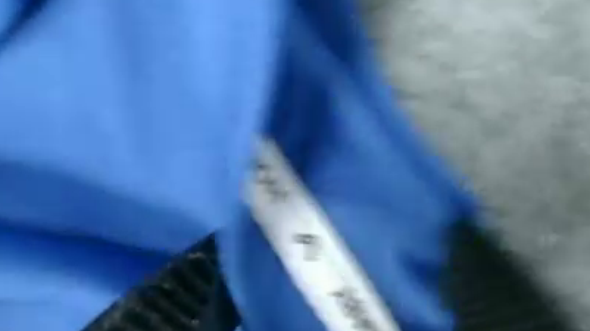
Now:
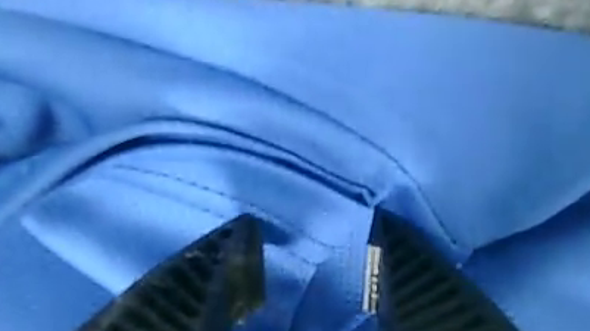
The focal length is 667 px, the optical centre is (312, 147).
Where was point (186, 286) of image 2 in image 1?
on the gripper
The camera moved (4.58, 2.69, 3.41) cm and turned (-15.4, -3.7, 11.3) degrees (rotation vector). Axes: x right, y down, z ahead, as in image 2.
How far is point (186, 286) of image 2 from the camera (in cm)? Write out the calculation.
Match in image 1: it moves with the camera, so can't triangulate
Depth by eye ≈ 10.8 cm
